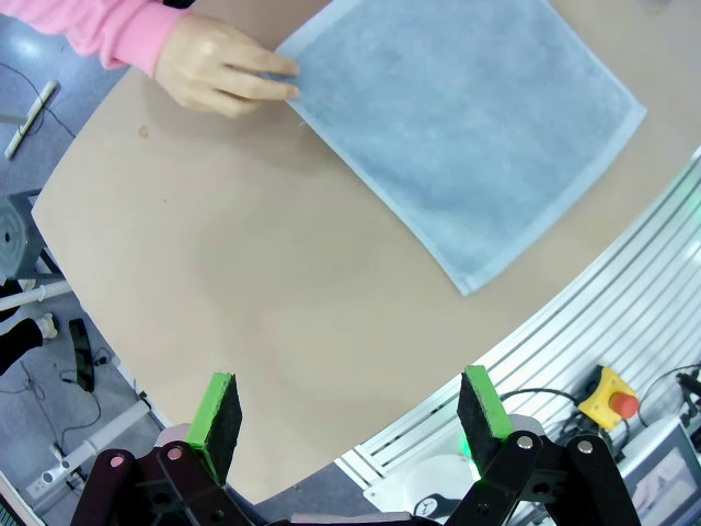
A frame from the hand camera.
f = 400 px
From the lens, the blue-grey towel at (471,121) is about 41 cm away.
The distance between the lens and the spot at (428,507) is 50 cm.
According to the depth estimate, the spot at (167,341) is 50 cm from the camera.
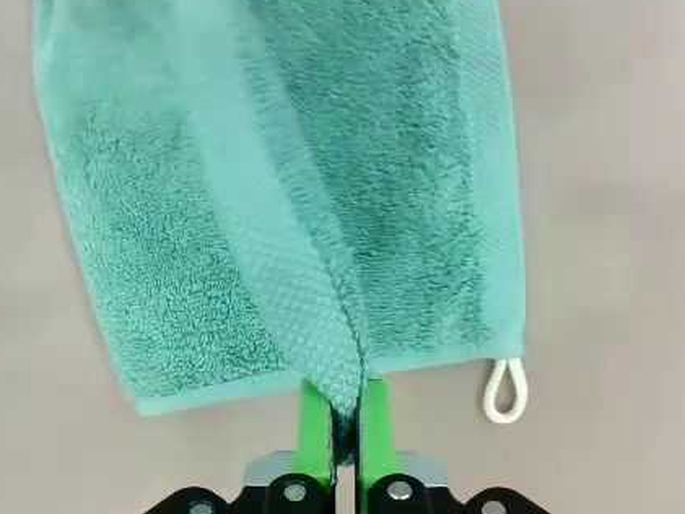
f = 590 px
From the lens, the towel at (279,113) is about 20 cm away.
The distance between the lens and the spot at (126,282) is 22 cm.
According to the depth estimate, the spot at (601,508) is 26 cm from the camera.
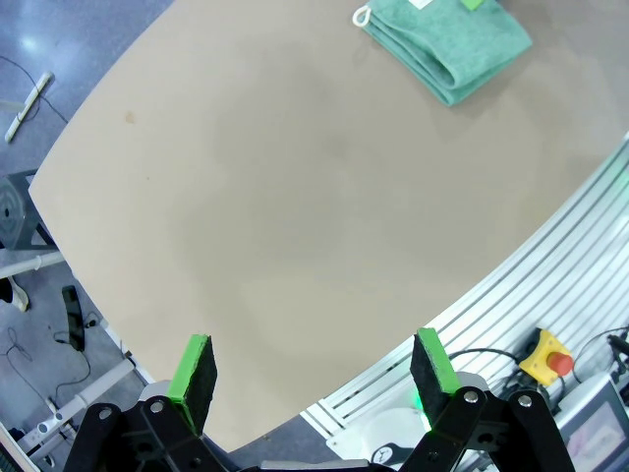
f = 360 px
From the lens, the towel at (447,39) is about 38 cm away.
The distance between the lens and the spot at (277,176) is 45 cm.
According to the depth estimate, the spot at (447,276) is 44 cm from the camera.
